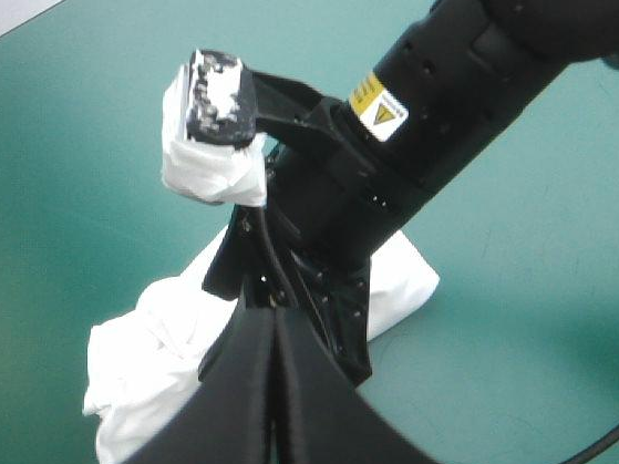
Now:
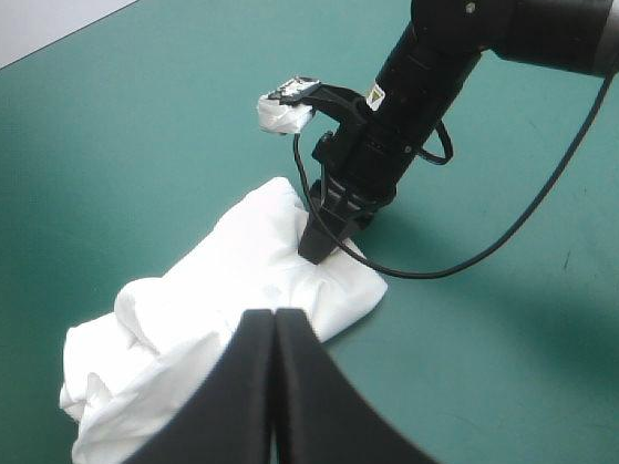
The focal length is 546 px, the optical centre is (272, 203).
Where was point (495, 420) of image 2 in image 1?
[558, 431]
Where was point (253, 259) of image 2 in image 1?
hidden
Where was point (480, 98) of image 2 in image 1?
hidden
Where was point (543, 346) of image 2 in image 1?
[613, 349]
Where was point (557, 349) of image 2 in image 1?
out of view
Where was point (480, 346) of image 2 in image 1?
[542, 348]
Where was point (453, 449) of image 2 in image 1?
[511, 462]
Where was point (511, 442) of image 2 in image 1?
[575, 455]
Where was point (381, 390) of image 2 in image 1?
[431, 396]
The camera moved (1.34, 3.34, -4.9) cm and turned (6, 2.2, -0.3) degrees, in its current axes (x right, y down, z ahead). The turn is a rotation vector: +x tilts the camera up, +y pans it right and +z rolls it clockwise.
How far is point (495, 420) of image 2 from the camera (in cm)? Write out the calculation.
In image 1: (558, 431)
Lens distortion: small
With the camera's turn undone = (558, 431) rotated by (-6, -2.2, 0.3) degrees = (544, 498)
Shift in y = 498 - 420 = 78 px
Pixels from centre = 498 - 203 = 295 px
Depth = (focal length * move down - pixels from centre * move ahead) / shift = (546 * 3.34 - 295 * (-4.9)) / 78 = (1823.64 - (-1445.5)) / 78 = 3269.14 / 78 = 41.9 cm
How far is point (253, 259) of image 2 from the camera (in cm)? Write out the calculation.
In image 1: hidden, so can't triangulate
Estimated depth: about 48.8 cm
